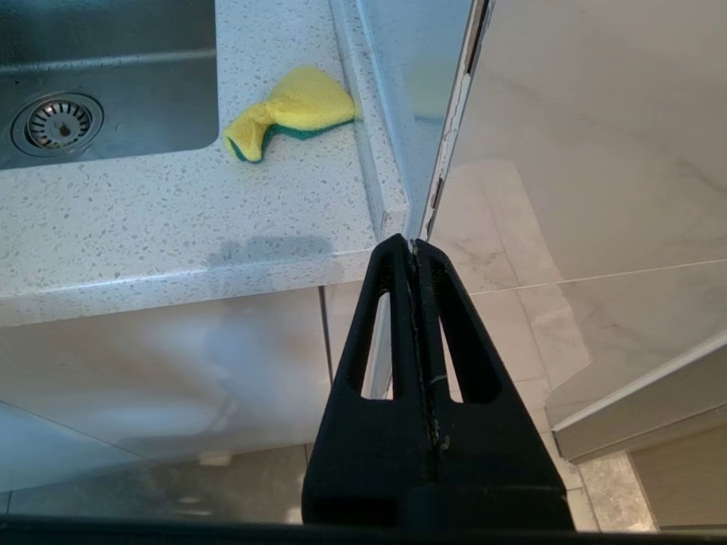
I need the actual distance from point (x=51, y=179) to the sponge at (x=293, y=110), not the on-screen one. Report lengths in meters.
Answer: About 0.176 m apart.
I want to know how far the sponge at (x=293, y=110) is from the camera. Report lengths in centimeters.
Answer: Close to 34.9 cm.
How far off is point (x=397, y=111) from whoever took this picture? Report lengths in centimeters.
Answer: 29.6 cm from the camera.
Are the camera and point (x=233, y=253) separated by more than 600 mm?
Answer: no
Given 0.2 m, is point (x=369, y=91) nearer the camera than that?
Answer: no
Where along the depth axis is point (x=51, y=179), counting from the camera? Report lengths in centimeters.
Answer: It's 33.8 cm away.
